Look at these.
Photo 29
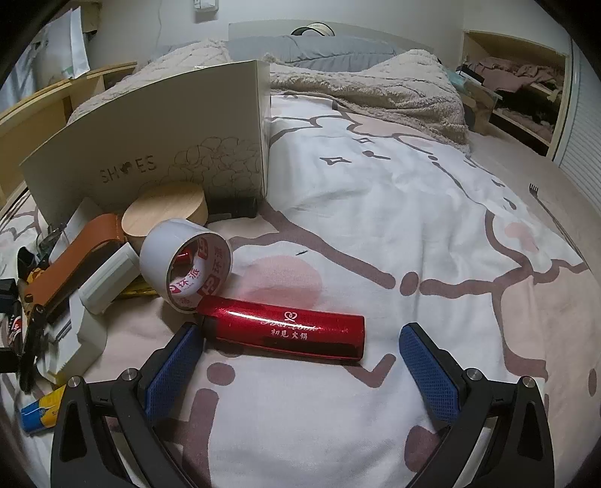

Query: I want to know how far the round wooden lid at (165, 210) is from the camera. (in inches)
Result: about 5.3 inches
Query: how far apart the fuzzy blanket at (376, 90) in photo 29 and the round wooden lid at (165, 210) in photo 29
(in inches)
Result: about 18.3 inches
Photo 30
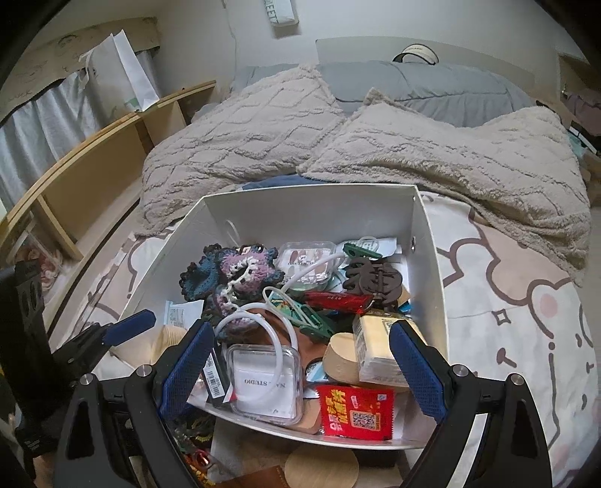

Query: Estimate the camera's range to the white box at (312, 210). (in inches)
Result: about 12.0 inches
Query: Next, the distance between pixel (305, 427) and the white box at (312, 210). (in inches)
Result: about 10.0 inches
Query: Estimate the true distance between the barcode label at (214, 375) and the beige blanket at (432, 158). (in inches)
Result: about 18.5 inches
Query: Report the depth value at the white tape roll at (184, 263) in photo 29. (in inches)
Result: about 5.1 inches
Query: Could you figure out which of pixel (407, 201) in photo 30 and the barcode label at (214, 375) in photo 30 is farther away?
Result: pixel (407, 201) in photo 30
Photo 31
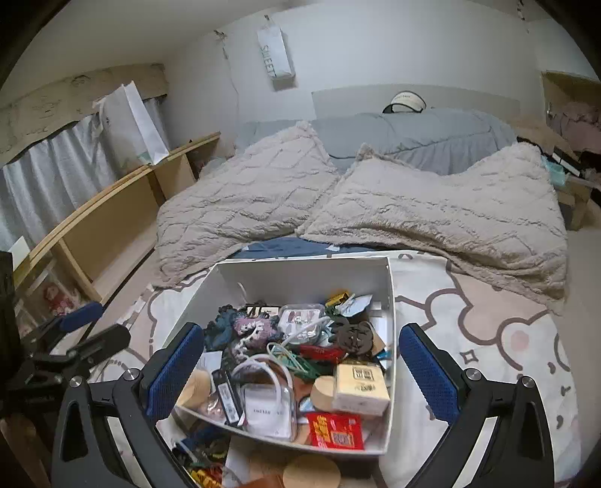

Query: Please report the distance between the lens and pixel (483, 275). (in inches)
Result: about 13.7 inches
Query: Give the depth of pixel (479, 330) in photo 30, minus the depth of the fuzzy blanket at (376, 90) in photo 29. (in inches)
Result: -6.3 inches
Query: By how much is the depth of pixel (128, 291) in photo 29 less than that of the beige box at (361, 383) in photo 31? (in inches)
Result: 3.6 inches
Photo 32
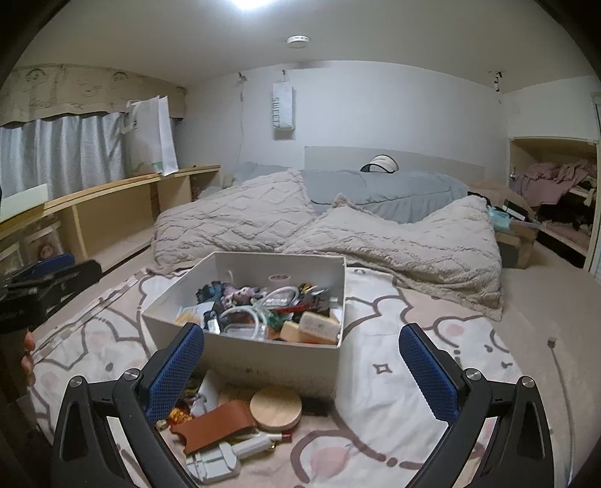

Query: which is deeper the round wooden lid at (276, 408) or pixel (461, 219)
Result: pixel (461, 219)
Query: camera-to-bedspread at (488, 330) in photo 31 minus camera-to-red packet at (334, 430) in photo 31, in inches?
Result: about 2.9 inches
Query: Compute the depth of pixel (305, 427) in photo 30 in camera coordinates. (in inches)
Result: about 6.4 inches
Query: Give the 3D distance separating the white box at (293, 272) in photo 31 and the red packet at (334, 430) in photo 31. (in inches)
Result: about 9.8 inches
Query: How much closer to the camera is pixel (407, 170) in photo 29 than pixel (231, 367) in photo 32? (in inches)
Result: 2.4 inches
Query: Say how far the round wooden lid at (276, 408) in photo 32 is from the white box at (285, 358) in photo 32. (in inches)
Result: about 2.9 inches
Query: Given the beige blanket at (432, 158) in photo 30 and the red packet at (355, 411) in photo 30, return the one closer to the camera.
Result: the red packet
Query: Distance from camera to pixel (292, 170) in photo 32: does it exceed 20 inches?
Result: yes
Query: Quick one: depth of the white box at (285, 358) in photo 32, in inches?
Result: about 10.1 inches
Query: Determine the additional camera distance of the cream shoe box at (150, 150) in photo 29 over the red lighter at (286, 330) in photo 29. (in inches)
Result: about 1.7 inches
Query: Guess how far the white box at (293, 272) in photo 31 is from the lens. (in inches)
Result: about 15.0 inches
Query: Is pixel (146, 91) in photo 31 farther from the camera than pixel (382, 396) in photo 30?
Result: yes
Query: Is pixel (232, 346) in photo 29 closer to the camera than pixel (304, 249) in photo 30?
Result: yes
